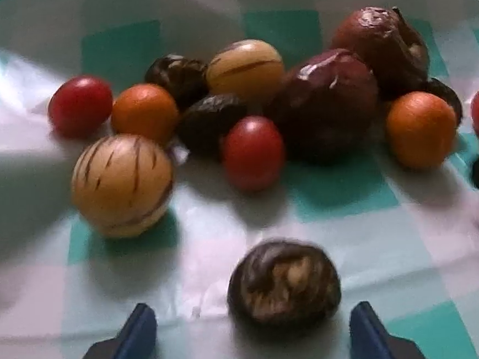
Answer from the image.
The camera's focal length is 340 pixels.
Q: right or left: where does the dark shrivelled fruit located at (284, 286) have to go to get to the striped yellow fruit located at (124, 186)?
A) left
B) right
A: A
Q: To place the striped yellow fruit located at (124, 186) at the dark shrivelled fruit located at (284, 286), would a person move it down or up in the picture?
A) down
B) up
A: A
Q: Is the dark shrivelled fruit located at (284, 286) too wide for a 0.084 m grip?
A) No
B) Yes
A: A
